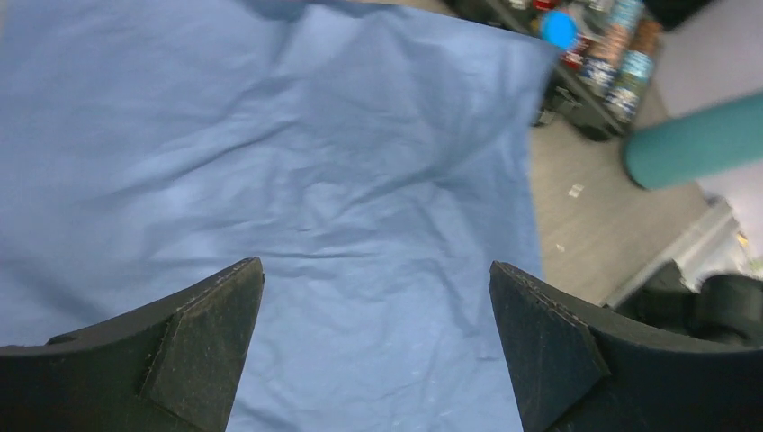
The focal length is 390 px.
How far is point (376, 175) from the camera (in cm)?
40.2
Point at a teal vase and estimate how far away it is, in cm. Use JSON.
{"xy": [693, 139], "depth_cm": 50.2}
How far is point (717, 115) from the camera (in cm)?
48.2
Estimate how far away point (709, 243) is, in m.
0.643
